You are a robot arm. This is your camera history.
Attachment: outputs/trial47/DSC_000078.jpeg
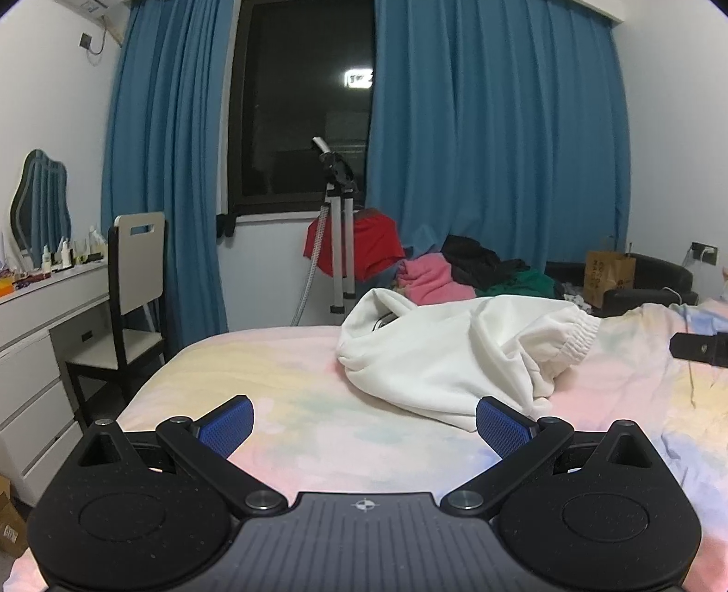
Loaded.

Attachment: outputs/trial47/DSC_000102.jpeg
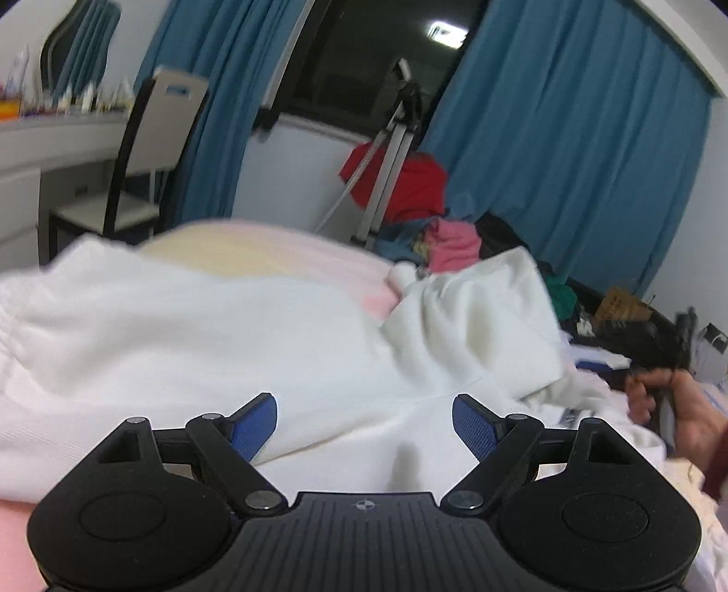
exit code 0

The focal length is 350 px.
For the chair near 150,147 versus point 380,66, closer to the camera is the chair near 150,147.
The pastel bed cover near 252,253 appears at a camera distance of 1.6 ft.
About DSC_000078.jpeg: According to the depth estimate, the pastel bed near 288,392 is 1.6 ft from the camera.
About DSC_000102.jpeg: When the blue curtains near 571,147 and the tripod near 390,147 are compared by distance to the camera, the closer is the tripod.
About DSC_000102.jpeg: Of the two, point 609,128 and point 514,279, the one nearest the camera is point 514,279.
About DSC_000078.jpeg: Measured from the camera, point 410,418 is 1.4 ft away.
